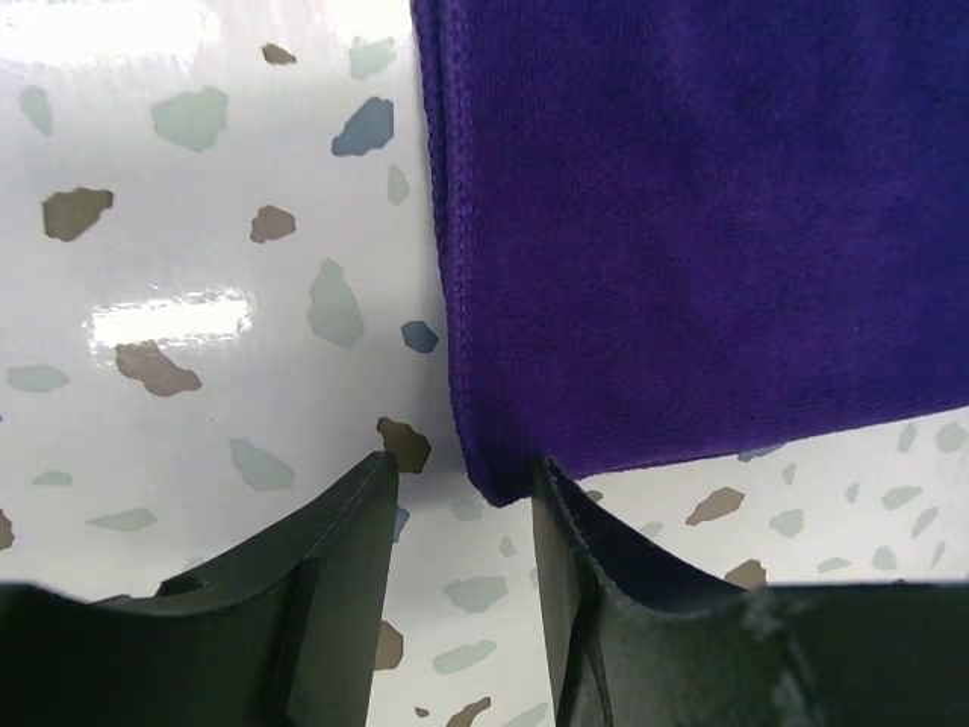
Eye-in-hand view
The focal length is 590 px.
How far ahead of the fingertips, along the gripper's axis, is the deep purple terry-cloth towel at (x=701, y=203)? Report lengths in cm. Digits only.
4.7
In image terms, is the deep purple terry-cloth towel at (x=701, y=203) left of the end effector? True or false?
false
